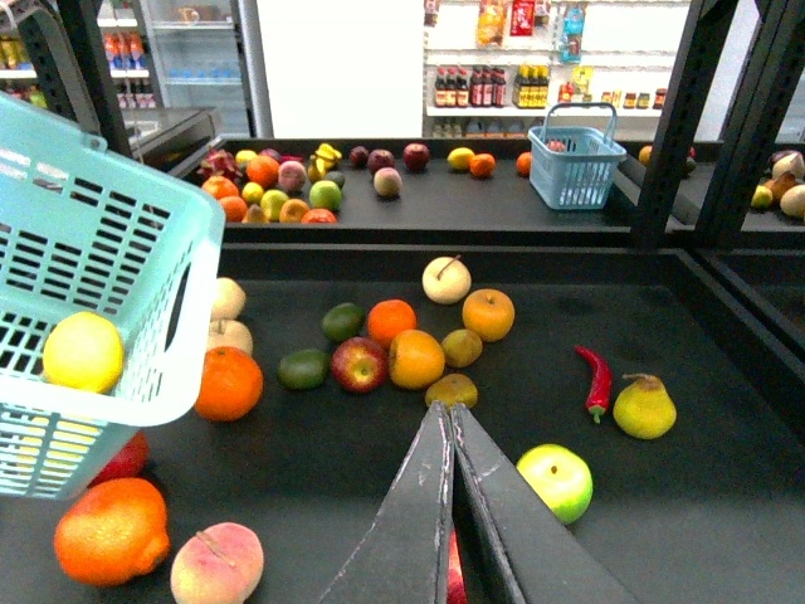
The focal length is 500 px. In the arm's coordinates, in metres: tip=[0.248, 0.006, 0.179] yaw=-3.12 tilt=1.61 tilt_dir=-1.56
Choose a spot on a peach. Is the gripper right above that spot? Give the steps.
Peach: pixel (216, 568)
Where the gripper would land: below the image
Offset right in the image ≈ -0.179 m
Offset up in the image ≈ 0.203 m
Image right, in the arm's axes = (cos(yaw), sin(yaw)) = (cos(-3.12), sin(-3.12)) = (-1.000, -0.022)
Image up, in the arm's axes = (-sin(yaw), cos(yaw)) = (0.022, -1.000)
Move = offset right · image right + offset up · image up = -0.179 · (-1.000, -0.022) + 0.203 · (0.022, -1.000) = (0.183, -0.199) m
New position = tip + move = (0.248, 0.006) + (0.183, -0.199) = (0.431, -0.193) m
Distance to move = √(0.183² + (-0.199)²) = 0.270 m
Lined up (within 0.02 m)? 0.270 ≥ 0.02, so no
